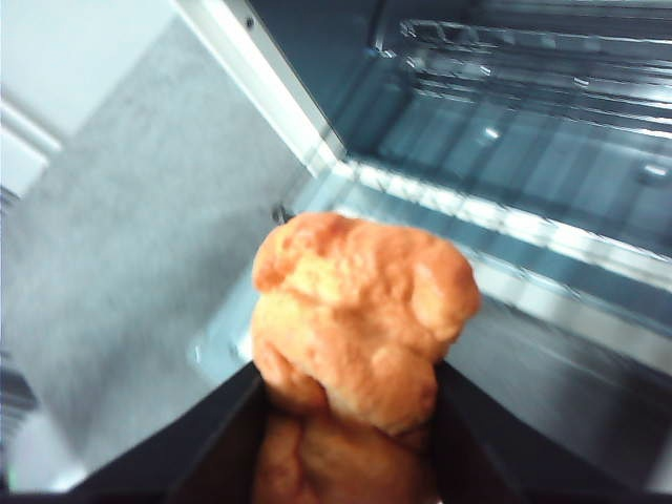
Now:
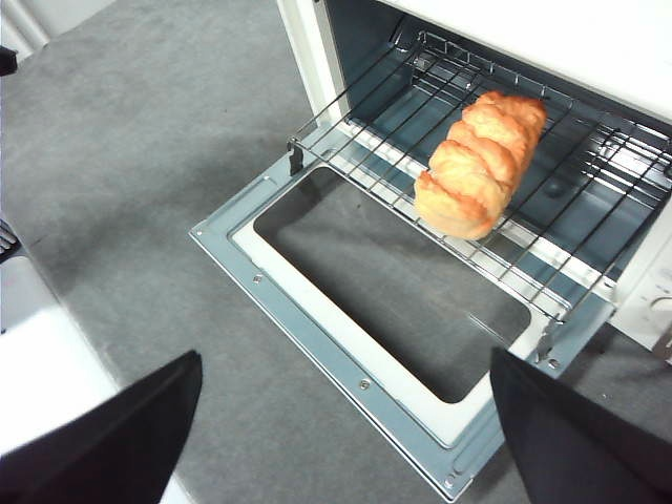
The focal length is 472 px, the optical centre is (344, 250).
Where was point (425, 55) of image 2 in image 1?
[422, 50]
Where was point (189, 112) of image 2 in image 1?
[183, 199]
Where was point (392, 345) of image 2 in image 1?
hidden
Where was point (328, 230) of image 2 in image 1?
hidden
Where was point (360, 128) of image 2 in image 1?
[362, 165]
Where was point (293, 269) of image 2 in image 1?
hidden
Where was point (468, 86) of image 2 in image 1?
[488, 72]
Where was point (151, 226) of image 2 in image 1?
[159, 346]
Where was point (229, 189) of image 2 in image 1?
[235, 279]
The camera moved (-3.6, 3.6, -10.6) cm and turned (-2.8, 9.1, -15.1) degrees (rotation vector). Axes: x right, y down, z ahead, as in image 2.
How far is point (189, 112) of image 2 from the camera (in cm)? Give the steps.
Same point in image 1: (183, 199)
Lens distortion: small
With the camera's turn undone = (183, 199) rotated by (2.8, -9.1, 15.1) degrees = (117, 118)
Parallax in x = 117 - 189 = -72 px
Pixels from centre = 117 - 344 = -227 px
Depth = (focal length × move right - pixels from centre × move ahead) / parallax = (472 × (-3.6) - (-227) × (-10.6)) / (-72) = (-1699.2 - 2406.2) / (-72) = -4105.4 / (-72) = 57.0 cm
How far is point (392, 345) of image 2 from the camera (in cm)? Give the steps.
Same point in image 1: hidden, so can't triangulate
Depth ≈ 37.1 cm
